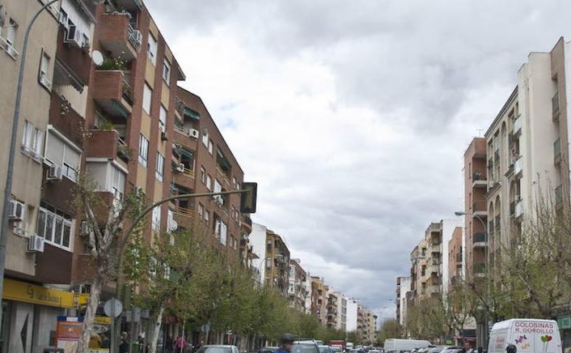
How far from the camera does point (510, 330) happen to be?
2487 cm

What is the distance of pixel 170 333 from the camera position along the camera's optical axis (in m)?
62.2

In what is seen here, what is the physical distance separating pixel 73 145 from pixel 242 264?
4331 centimetres

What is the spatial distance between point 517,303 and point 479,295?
11.4 meters

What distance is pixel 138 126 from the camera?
149ft

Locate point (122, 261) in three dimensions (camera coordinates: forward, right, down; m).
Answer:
(35.35, -6.85, 3.60)

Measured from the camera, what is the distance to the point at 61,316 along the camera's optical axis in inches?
1307

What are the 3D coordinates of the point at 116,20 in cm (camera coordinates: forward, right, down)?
(4129, -836, -773)

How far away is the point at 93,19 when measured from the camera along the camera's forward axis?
125 ft

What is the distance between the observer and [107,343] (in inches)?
1467

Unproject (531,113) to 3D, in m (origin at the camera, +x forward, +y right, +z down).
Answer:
(57.27, 17.60, -4.48)

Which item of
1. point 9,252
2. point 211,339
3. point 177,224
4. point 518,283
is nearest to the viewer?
point 9,252

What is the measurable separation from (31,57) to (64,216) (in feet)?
25.4

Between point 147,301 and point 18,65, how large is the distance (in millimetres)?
18048

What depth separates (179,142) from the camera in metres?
58.2

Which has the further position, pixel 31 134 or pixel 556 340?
pixel 31 134

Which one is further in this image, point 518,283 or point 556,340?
point 518,283

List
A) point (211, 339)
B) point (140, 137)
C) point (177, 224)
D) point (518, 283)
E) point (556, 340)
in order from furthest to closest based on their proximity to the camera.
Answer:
point (211, 339)
point (177, 224)
point (140, 137)
point (518, 283)
point (556, 340)

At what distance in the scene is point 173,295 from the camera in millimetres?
42729

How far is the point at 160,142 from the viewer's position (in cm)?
5127

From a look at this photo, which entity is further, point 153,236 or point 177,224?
point 177,224

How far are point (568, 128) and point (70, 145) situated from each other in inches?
1271

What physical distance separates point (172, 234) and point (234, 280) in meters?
11.1
